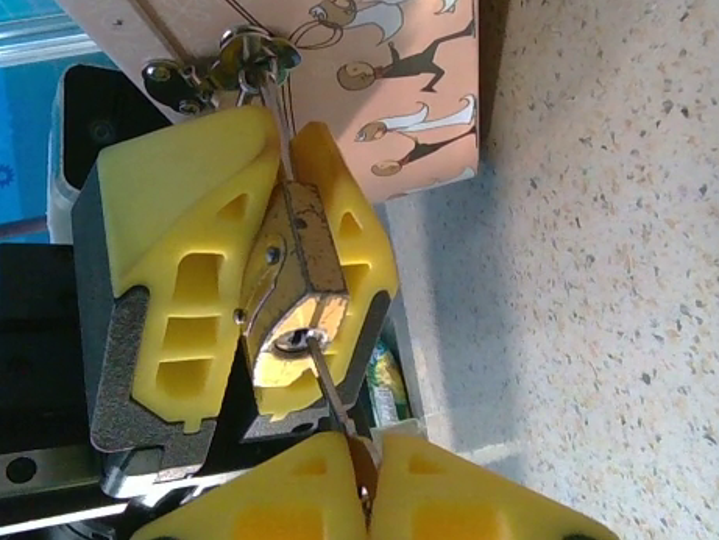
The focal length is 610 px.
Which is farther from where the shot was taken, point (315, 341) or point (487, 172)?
point (487, 172)

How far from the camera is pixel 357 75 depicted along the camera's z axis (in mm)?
160

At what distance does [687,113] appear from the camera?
0.12m

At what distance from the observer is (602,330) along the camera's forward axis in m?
0.18

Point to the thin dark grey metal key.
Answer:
(325, 378)

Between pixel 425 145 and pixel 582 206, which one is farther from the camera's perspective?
pixel 425 145

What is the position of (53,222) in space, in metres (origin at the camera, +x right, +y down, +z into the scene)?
(-0.093, -0.014, 0.184)

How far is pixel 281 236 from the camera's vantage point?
0.342 ft

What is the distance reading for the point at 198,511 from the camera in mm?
71

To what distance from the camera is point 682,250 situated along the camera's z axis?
13.7 cm

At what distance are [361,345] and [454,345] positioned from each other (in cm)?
23.8

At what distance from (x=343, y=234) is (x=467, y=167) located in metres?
0.12

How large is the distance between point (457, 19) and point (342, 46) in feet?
0.10

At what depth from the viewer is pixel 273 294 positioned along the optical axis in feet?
0.34

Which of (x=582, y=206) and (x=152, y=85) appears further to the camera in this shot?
(x=582, y=206)

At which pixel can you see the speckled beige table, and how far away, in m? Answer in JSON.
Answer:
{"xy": [671, 253], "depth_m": 0.141}

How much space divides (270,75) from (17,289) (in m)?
0.08

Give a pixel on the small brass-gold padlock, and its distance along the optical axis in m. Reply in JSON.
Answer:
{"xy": [300, 272], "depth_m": 0.099}

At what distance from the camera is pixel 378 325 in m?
0.14

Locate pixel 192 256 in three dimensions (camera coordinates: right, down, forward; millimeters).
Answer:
(-30, -2, 110)
